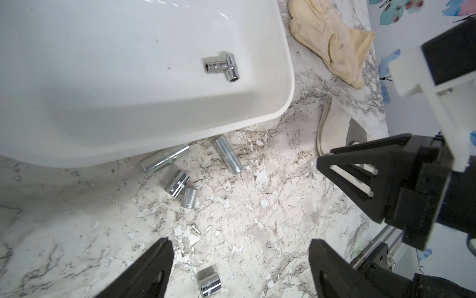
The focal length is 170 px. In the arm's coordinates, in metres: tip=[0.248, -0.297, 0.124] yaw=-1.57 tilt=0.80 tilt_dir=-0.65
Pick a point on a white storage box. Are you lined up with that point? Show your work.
White storage box: pixel (155, 124)
Where the gripper would land if lowered vertically: (188, 211)
Gap right in the image ≈ -0.039 m
Gap up in the image ≈ 0.088 m
Image right, in the arm's axes = (cos(yaw), sin(yaw)) = (cos(-1.57), sin(-1.57)) = (0.001, -1.000)
Image up, in the arm's axes = (-sin(yaw), cos(yaw)) = (1.000, 0.001)
Move = gap right × image right + gap up × image up = -0.039 × (0.001, -1.000) + 0.088 × (1.000, 0.001) = (0.088, 0.039) m
Goal = tip + move = (0.248, -0.297) + (0.088, 0.039) = (0.336, -0.258) m
Length of the move = √(0.088² + 0.039²) = 0.096 m
Lined up (within 0.02 m)? 0.096 ≥ 0.02, so no
